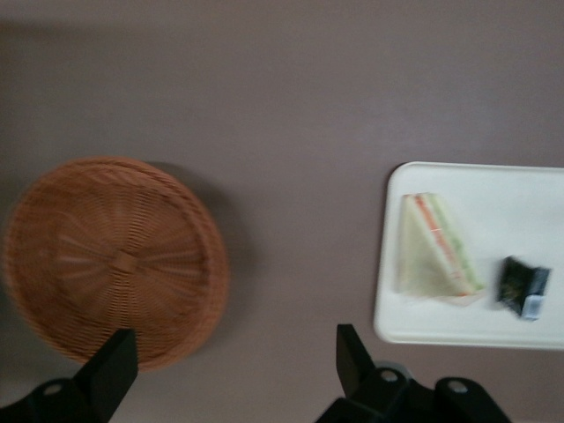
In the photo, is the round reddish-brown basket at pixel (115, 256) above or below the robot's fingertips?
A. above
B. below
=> A
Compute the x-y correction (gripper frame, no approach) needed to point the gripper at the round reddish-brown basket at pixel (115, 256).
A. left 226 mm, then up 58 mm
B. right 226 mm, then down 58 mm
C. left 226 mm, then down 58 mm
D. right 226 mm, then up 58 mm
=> C
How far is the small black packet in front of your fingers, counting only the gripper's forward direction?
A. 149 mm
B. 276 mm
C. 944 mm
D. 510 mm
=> B
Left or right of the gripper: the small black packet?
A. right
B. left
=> A
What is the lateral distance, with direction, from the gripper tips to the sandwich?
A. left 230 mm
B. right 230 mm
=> B
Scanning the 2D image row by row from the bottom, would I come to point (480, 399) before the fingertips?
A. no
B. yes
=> B
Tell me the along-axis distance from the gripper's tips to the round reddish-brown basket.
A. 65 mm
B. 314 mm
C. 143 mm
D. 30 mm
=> B
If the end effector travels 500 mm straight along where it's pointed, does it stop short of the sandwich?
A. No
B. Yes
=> A
